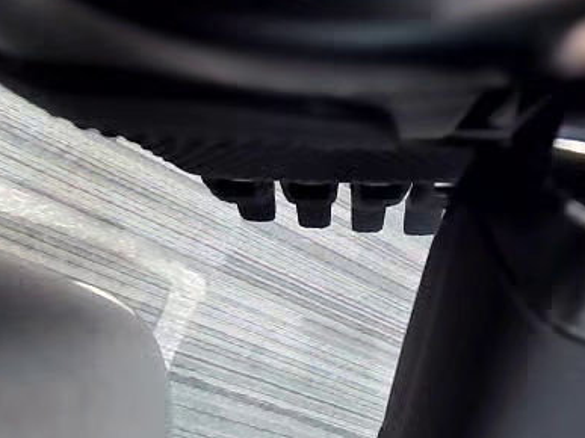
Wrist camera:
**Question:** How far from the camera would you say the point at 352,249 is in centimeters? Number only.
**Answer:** 66.5

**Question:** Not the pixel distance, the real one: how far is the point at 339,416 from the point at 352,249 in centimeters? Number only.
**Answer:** 24.1

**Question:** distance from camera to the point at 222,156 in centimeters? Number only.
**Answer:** 6.4

